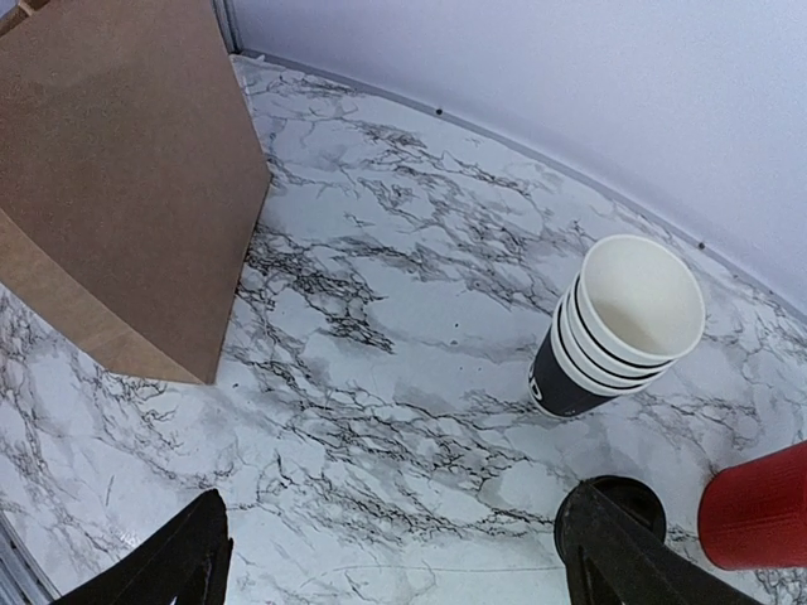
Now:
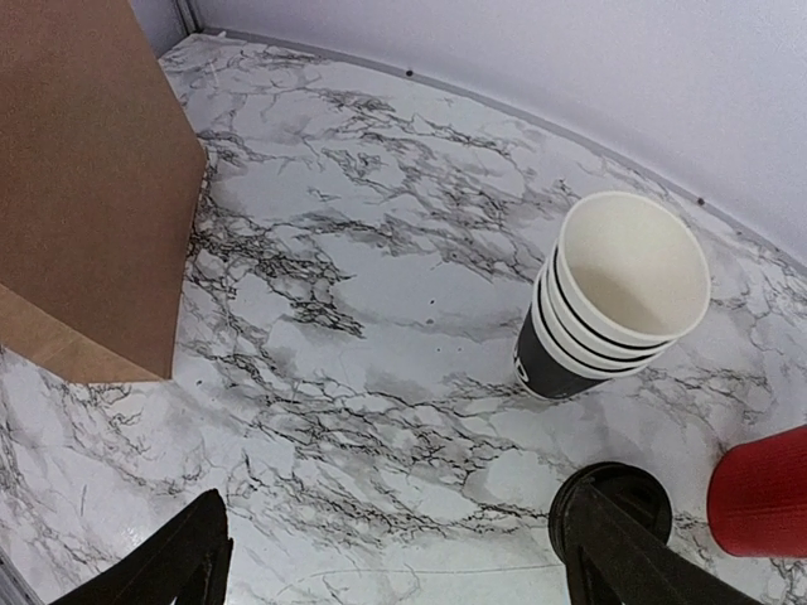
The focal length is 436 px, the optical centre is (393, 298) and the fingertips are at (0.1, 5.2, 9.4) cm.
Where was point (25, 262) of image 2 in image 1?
[91, 254]
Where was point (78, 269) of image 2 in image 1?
[139, 267]
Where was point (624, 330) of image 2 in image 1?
[633, 351]
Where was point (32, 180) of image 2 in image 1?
[109, 179]
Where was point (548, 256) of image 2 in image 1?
[568, 285]
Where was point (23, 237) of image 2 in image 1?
[94, 231]
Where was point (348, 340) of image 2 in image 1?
[379, 355]
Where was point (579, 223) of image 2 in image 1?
[597, 260]
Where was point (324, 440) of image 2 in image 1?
[353, 444]
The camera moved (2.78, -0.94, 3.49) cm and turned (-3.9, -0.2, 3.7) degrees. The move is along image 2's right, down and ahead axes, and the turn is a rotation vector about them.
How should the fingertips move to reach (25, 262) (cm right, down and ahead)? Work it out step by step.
Same point in image 1: (91, 254)
Lens distortion: too large to triangulate
Depth by eye ≈ 18.6 cm
Right of the camera ≈ -20.9 cm
Down from the camera ≈ -2.1 cm
Offset = (right, down, depth) - fingertips = (-20.9, -2.1, 18.6) - (0.1, 5.2, 9.4) = (-21.0, -7.3, 9.2) cm
Would the fingertips close on that exact spot? no
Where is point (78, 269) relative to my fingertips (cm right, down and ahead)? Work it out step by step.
Same point in image 1: (139, 267)
Lens distortion: too large to triangulate
Depth by eye ≈ 23.3 cm
Right of the camera ≈ -20.6 cm
Down from the camera ≈ -1.9 cm
Offset = (right, down, depth) - fingertips = (-20.6, -1.9, 23.3) - (0.1, 5.2, 9.4) = (-20.7, -7.1, 13.9) cm
Would the fingertips close on that exact spot? no
